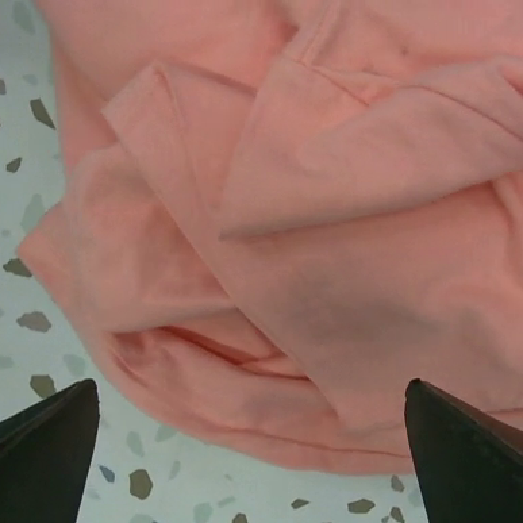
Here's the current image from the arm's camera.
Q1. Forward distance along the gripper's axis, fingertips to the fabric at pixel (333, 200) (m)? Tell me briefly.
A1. Roughly 0.064m.

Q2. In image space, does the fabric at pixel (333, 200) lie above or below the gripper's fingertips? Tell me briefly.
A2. The fabric at pixel (333, 200) appears above the gripper's fingertips in the 2D image.

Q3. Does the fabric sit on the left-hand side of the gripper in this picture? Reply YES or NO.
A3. NO

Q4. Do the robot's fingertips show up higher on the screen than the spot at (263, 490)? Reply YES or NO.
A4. YES.

